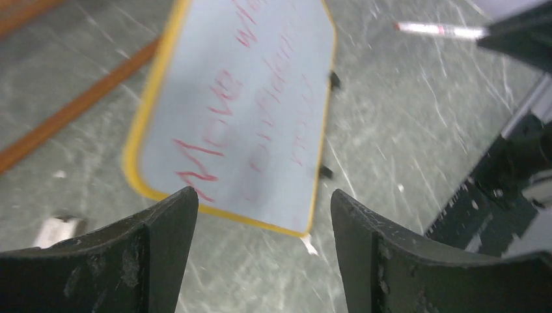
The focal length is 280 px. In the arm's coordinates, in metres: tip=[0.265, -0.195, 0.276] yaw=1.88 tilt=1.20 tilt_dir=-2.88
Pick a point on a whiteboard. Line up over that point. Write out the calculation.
Whiteboard: pixel (226, 136)
Going straight down, the gripper lands at: (250, 215)
Gap right in the image ≈ -0.025 m
Gap up in the image ≈ 0.059 m
Image right, in the arm's axes = (cos(yaw), sin(yaw)) = (cos(1.88), sin(1.88)) = (-0.304, 0.953)
Image up, in the arm's axes = (-sin(yaw), cos(yaw)) = (-0.953, -0.304)
Move = gap right × image right + gap up × image up = -0.025 × (-0.304, 0.953) + 0.059 × (-0.953, -0.304) = (-0.049, -0.042) m
Goal = tip + move = (0.265, -0.195) + (-0.049, -0.042) = (0.216, -0.237) m
Length of the move = √((-0.049)² + (-0.042)²) = 0.065 m
Already lined up (within 0.02 m)? 0.065 ≥ 0.02, so no
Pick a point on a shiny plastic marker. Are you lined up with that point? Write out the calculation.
Shiny plastic marker: pixel (433, 29)
Going straight down, the gripper lands at: (250, 215)
Gap right in the image ≈ 0.176 m
Gap up in the image ≈ 0.185 m
Image right, in the arm's axes = (cos(yaw), sin(yaw)) = (cos(1.88), sin(1.88)) = (-0.304, 0.953)
Image up, in the arm's axes = (-sin(yaw), cos(yaw)) = (-0.953, -0.304)
Move = gap right × image right + gap up × image up = 0.176 × (-0.304, 0.953) + 0.185 × (-0.953, -0.304) = (-0.230, 0.111) m
Goal = tip + move = (0.265, -0.195) + (-0.230, 0.111) = (0.035, -0.084) m
Length of the move = √((-0.230)² + 0.111²) = 0.255 m
Lined up (within 0.02 m)? 0.255 ≥ 0.02, so no
